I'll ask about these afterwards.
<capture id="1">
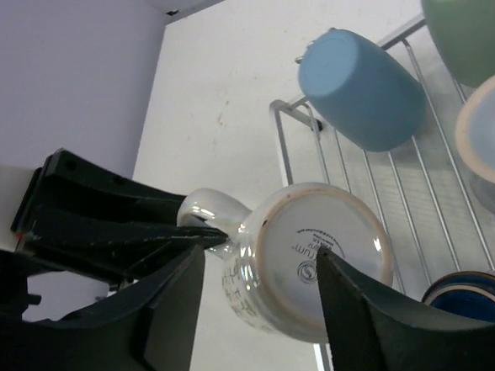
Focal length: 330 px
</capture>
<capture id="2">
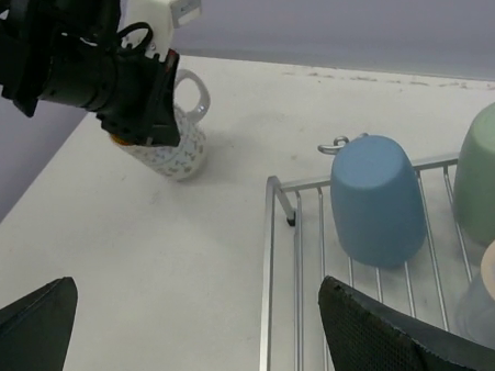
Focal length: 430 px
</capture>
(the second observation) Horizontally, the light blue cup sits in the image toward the right.
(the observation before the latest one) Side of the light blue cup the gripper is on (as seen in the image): left
